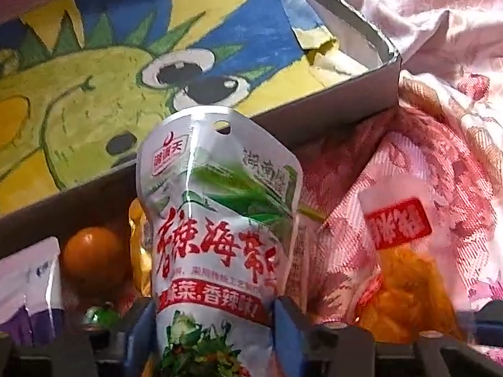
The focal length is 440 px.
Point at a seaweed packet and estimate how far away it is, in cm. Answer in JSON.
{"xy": [218, 184], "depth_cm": 15.6}
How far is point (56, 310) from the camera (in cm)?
17.9
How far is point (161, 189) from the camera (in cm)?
16.0
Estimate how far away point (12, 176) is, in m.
0.276
